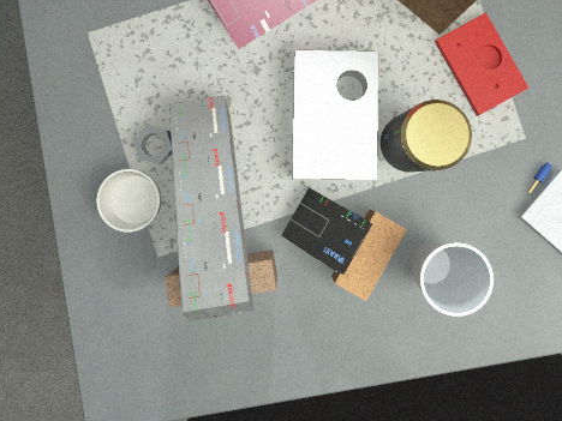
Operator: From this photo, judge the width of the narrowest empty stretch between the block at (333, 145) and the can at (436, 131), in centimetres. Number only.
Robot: 0.8
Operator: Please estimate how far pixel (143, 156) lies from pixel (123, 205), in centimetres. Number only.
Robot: 6.4
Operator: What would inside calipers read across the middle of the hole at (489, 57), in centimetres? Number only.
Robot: 2.9
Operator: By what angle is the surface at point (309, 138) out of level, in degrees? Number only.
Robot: 0
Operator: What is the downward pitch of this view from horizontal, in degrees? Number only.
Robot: 87
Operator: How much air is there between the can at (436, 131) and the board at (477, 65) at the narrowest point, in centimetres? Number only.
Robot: 5.0
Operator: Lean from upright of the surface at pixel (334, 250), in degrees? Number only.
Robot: 54
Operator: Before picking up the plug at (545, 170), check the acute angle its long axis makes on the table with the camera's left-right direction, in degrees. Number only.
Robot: 54
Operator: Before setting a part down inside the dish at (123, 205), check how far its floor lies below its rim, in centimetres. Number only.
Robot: 2.6
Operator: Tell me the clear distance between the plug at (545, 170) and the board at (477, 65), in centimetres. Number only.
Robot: 8.4
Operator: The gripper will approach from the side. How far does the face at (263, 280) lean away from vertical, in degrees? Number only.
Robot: 90
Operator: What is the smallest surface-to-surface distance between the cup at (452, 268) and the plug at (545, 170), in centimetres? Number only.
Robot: 11.1
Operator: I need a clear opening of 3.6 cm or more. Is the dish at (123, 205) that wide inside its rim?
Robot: Yes
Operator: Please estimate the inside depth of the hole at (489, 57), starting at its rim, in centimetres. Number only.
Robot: 0.7
